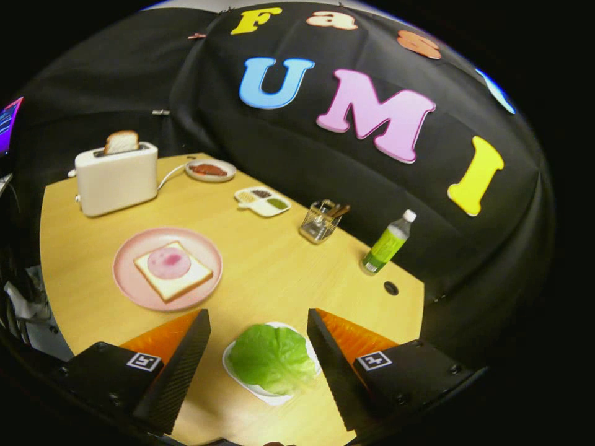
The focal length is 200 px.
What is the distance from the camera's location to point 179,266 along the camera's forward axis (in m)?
0.296

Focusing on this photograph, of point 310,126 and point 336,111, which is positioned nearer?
point 336,111

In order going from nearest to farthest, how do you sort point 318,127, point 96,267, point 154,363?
point 154,363
point 96,267
point 318,127

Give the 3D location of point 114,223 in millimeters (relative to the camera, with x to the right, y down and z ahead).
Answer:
(-425, -4, 334)

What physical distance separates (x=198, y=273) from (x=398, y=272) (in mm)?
574

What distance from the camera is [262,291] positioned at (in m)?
0.356

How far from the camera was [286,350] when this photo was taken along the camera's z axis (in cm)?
24.0

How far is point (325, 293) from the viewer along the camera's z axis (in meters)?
0.406

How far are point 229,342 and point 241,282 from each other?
14.0 centimetres

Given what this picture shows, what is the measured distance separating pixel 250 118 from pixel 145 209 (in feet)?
2.059

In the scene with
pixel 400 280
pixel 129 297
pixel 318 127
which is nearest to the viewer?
pixel 129 297

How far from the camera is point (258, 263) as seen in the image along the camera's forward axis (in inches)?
16.36

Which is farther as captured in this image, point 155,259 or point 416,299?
point 416,299

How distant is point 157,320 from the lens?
21.9 centimetres

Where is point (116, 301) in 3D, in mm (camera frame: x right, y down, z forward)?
(-283, 145, 204)

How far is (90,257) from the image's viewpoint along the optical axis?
0.761 ft

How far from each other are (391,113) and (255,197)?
578 millimetres

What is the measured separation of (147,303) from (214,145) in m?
0.959

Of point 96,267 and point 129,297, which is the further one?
point 96,267

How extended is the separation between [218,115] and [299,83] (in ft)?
1.510

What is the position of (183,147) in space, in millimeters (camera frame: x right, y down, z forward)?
(-674, -549, 1020)

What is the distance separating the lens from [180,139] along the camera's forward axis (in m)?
0.990

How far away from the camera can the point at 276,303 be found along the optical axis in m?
0.341
